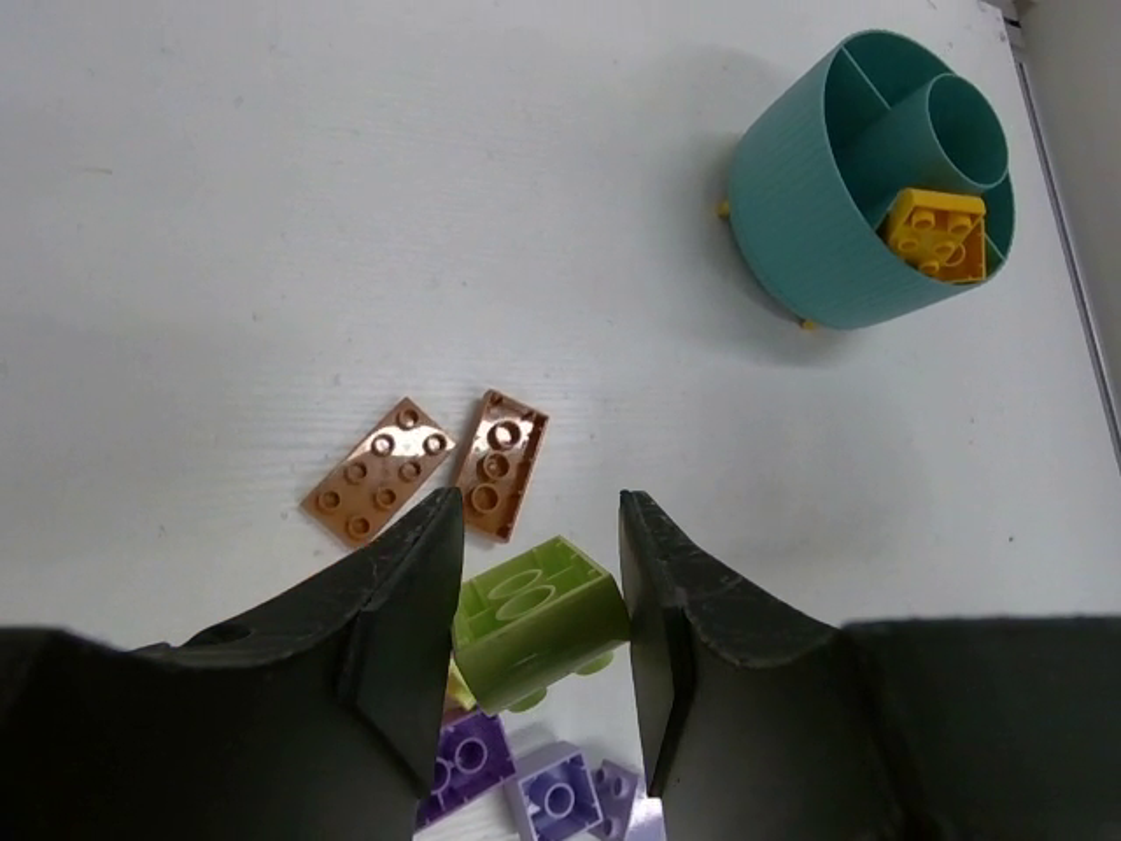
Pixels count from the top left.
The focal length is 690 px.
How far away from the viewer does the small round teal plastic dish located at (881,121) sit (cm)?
35.9 cm.

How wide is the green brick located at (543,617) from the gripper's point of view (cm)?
3.3 cm.

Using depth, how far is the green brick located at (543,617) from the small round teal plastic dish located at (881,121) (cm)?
35.0 cm.

